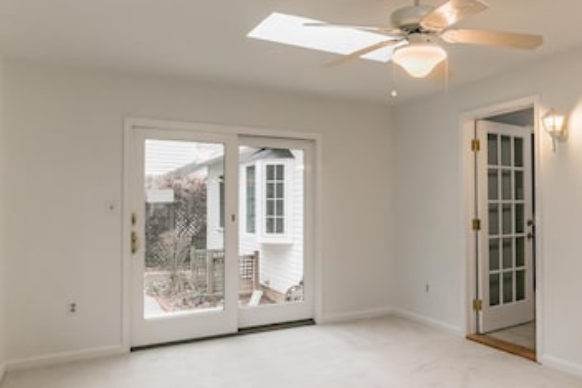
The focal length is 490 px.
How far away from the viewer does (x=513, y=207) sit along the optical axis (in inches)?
192

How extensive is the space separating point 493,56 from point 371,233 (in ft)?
8.30

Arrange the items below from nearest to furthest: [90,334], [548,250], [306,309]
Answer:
[548,250] < [90,334] < [306,309]

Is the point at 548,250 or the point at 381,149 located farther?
the point at 381,149

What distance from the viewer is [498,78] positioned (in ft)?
13.5

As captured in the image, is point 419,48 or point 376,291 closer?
point 419,48

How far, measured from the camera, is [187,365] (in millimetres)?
4142

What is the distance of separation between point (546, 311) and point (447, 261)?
1.26 meters

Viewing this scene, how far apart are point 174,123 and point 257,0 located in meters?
2.11

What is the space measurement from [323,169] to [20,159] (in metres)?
2.66

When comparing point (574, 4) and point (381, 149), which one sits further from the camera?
point (381, 149)

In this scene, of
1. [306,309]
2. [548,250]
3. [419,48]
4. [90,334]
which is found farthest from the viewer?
[306,309]

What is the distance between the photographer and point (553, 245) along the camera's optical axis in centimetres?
357

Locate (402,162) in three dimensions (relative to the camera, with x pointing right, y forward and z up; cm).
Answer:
(129, 546, 36)

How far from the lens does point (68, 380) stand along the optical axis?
3967 mm

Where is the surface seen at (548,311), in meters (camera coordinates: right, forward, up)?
(2.05, 3.60, -0.94)

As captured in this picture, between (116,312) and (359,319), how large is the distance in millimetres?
2409

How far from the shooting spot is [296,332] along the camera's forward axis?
195 inches

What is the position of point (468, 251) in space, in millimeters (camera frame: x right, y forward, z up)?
(1729, 4516, -563)

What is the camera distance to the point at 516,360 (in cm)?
374

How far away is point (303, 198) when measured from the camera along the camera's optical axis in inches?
213

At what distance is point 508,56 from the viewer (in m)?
3.63

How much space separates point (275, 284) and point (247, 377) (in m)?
1.61
